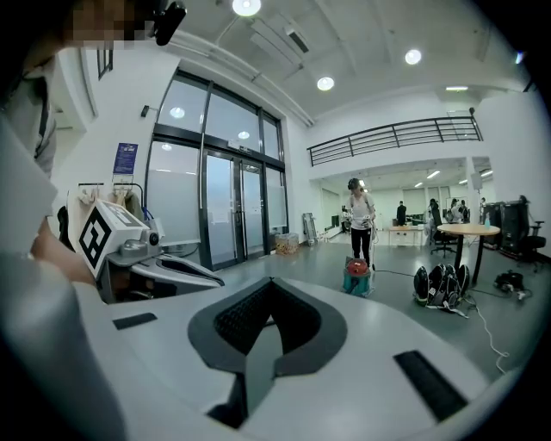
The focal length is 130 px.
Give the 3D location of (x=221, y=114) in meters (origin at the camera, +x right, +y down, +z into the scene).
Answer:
(-1.205, -2.421, 2.558)

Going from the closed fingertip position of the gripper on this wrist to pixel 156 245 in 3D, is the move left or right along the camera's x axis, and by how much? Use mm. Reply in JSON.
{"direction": "left", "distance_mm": 167}

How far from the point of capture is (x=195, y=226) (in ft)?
7.240

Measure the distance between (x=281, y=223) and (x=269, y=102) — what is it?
3854 millimetres

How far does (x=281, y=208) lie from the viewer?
4078 mm

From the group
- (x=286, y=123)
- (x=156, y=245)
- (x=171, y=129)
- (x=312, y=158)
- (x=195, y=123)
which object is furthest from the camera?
(x=312, y=158)

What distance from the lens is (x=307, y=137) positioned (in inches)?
193.33

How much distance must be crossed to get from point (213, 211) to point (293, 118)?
4452mm

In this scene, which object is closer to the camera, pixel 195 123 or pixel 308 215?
pixel 195 123

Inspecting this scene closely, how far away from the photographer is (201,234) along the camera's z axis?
2257mm

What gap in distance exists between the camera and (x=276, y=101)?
3478 mm

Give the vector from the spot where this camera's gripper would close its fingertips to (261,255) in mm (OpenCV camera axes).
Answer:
(-273, 991, 3231)

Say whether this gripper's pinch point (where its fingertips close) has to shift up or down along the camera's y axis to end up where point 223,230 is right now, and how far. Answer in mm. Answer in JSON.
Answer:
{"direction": "down", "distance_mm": 255}

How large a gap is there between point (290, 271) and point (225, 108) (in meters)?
4.056

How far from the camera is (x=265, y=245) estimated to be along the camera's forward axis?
344.6 centimetres

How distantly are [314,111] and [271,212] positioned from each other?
4.409m

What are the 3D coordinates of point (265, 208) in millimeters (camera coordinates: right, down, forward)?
(-170, -184, 3467)

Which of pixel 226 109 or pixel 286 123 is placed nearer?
pixel 226 109

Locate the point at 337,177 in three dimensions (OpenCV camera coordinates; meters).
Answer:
(2.492, -1.451, 4.582)

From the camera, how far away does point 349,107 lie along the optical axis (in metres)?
3.574

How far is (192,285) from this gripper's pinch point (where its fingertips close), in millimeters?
82

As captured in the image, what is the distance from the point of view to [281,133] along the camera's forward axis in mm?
4125

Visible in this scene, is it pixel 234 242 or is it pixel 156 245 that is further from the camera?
pixel 234 242

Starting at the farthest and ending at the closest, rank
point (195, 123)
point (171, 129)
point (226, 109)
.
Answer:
point (226, 109), point (195, 123), point (171, 129)

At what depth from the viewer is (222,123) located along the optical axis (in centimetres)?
258.2

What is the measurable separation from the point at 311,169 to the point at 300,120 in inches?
81.86

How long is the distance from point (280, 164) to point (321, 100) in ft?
9.880
